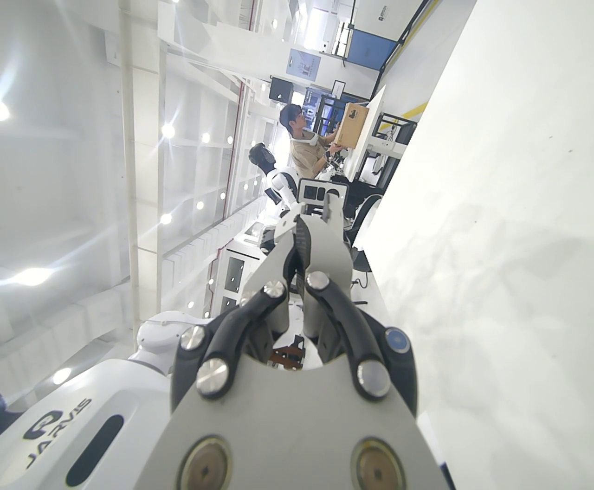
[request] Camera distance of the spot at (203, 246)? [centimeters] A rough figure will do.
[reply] About 454 centimeters
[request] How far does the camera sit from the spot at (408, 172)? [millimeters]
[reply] About 446 millimeters
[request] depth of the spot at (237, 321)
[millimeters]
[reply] About 72 millimeters
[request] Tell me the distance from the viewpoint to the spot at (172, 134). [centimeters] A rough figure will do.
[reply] About 347 centimeters
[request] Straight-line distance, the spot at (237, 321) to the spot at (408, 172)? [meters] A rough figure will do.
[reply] About 0.47 meters
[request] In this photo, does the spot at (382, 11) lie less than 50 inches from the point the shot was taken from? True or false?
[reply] False
